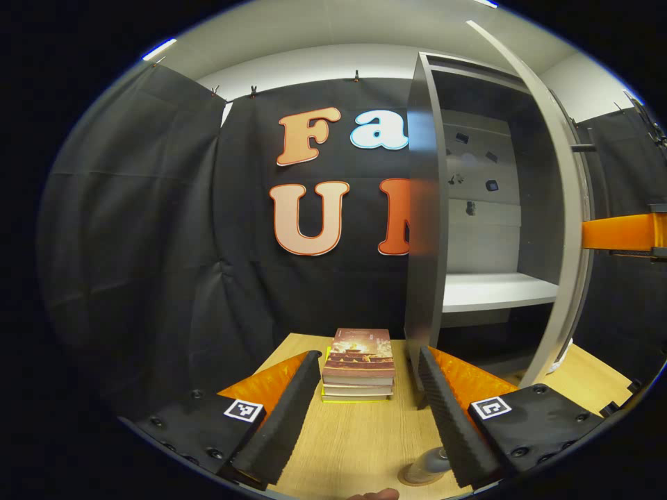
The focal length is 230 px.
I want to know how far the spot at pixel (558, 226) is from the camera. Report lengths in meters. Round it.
0.34 m
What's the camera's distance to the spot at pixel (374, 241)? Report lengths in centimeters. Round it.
80 cm
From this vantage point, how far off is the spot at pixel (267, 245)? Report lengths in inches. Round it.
36 in
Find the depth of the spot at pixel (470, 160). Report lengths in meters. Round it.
0.56 m
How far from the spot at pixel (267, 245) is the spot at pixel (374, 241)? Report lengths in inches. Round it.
17 in
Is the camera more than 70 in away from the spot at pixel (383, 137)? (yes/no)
No
